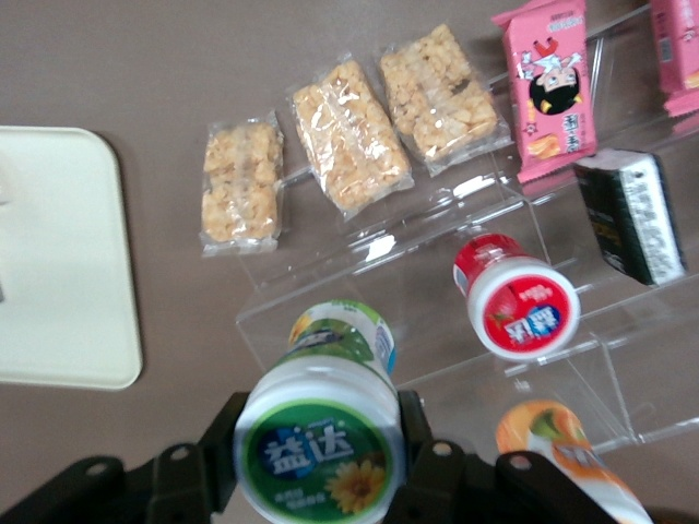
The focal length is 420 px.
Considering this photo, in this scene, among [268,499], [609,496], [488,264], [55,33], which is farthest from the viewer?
[55,33]

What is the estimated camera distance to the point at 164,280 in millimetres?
419

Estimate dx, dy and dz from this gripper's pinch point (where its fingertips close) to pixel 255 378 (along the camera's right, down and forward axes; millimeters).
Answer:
(-94, 68, 285)

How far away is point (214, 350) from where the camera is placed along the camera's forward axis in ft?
1.429

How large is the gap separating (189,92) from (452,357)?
34.7 cm

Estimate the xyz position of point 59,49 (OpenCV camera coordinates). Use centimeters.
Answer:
(-26.0, -18.8, 36.8)

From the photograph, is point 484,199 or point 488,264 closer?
point 488,264

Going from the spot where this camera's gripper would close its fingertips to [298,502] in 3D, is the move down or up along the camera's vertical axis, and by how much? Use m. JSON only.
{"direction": "down", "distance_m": 0.020}

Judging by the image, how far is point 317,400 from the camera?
0.120 metres

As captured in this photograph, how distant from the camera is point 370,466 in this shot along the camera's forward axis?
0.406 feet

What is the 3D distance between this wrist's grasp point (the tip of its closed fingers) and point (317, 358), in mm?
32

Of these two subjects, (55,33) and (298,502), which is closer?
(298,502)

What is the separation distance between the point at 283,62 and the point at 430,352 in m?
0.297

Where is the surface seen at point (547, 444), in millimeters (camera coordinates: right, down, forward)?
(104, 98, 224)

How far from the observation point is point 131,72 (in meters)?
0.368

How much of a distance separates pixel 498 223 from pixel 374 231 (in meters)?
0.110

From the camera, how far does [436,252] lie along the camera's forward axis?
38.6cm

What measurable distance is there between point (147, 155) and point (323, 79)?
0.180 metres

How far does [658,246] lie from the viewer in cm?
23.3

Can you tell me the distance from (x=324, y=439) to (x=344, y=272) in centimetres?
27.4

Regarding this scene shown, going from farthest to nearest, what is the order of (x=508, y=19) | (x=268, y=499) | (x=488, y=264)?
(x=508, y=19)
(x=488, y=264)
(x=268, y=499)

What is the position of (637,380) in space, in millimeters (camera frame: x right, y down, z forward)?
(276, 115, 407)

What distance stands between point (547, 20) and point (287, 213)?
0.814ft

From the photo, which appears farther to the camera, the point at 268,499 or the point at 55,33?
the point at 55,33

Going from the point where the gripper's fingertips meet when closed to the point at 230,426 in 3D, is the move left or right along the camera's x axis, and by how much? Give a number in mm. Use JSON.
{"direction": "left", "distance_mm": 26}

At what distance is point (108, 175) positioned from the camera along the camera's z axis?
39.2cm

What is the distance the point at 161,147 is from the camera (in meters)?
0.384
